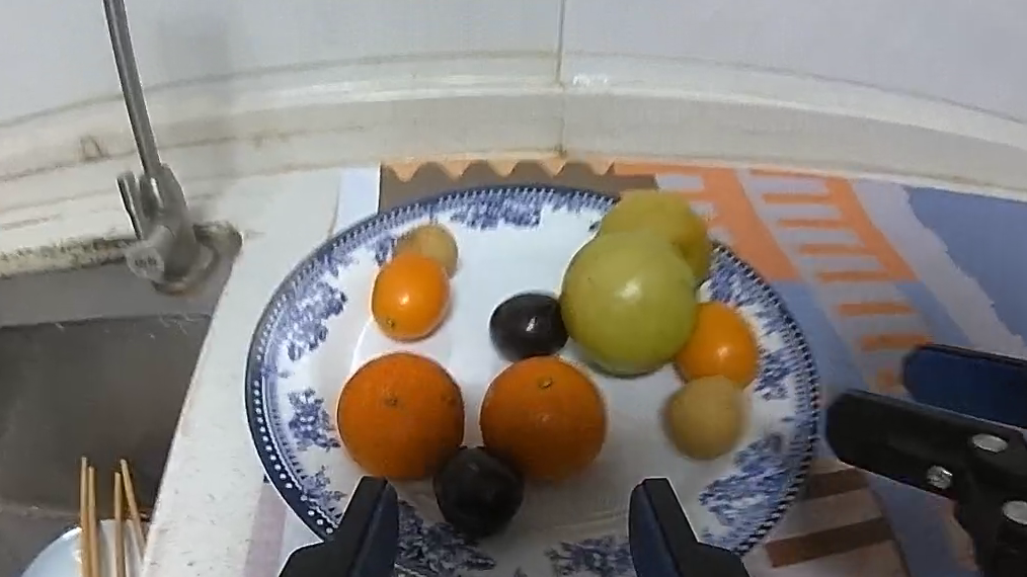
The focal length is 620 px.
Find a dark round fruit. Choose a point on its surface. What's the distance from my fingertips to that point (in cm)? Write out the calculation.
Where the fingertips would meet: pixel (512, 497), depth ≈ 13.1 cm
Dark round fruit: pixel (478, 486), depth ≈ 17.1 cm
Ahead = object depth - fingertip depth = 17.1 - 13.1 = 4.0 cm
Right of the fingertips ≈ -1.0 cm
Down from the fingertips ≈ 0.8 cm
Straight-line distance = √(ahead² + right² + down²) = √(4.0² + (-1.0)² + 0.8²) = 4.2 cm
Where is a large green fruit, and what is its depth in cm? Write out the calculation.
Pixel: (630, 284)
Edges: (585, 245), (674, 356)
Apparent size = √((674 - 585)² + (356 - 245)²) = 142 px
Real size ≈ 4.9 cm
Depth = focal length × real size / apparent size = 620 × 4.9 / 142 = 21.4 cm
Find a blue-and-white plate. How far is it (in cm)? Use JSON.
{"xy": [557, 559], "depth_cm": 17.3}
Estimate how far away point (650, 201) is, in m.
0.251
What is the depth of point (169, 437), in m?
0.332
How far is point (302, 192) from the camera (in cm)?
34.1
